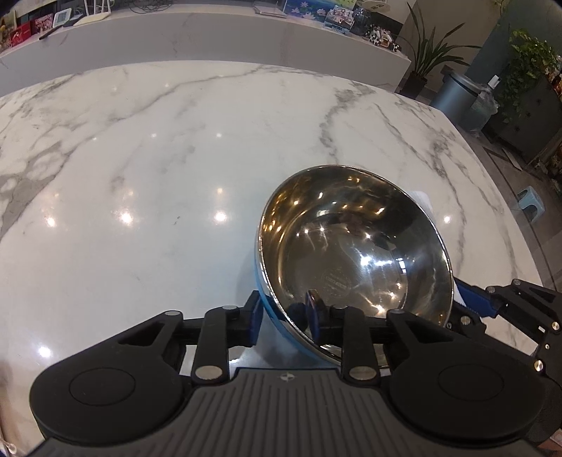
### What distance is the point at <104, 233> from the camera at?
Around 17.1 centimetres

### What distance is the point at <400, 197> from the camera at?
Around 17.2 centimetres

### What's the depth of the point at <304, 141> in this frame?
Around 28.6 centimetres

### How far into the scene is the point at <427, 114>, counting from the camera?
Around 46.9 centimetres

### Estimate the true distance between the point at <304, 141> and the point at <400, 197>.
Around 15.0 centimetres

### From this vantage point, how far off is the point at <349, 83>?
Around 42.1 centimetres

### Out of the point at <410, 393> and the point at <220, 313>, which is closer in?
The point at <410, 393>

